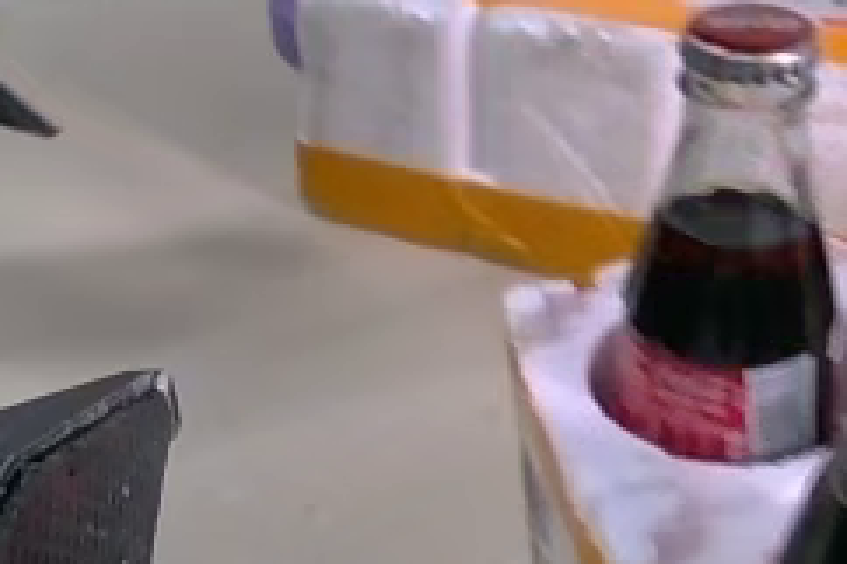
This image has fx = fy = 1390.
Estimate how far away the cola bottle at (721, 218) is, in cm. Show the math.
Real span ≈ 9.6 cm
Edges: (711, 460), (730, 5)
Span in pixels = sqrt((730 - 711)^2 + (460 - 5)^2) = 455 px
Depth = focal length * real span / span in pixels = 1390 * 9.6 / 455 = 29.3 cm
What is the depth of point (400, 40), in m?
0.50
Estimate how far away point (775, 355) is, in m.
0.29
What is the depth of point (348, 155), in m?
0.54
